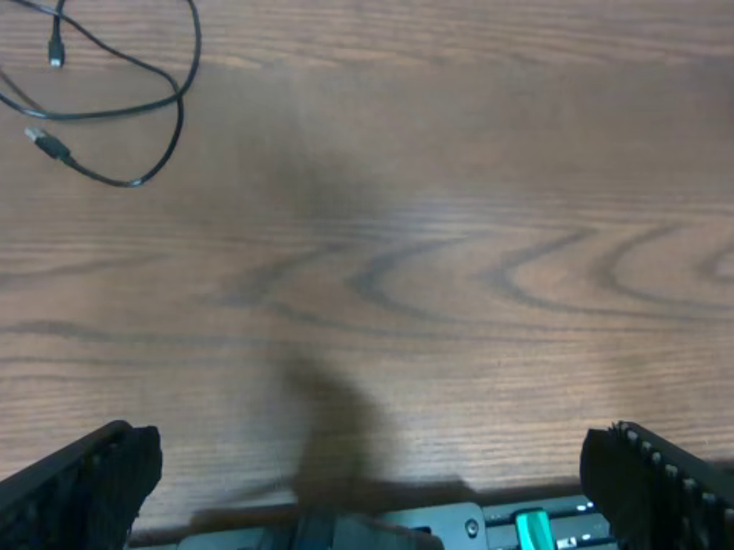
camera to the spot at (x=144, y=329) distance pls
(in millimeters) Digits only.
381
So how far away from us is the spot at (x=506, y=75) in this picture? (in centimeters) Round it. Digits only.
48
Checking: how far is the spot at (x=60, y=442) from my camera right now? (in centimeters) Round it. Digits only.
35
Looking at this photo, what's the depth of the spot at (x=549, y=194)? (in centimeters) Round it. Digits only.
44
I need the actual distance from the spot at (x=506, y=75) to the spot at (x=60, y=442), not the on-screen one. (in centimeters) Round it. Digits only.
49
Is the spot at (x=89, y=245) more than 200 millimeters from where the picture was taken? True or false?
true
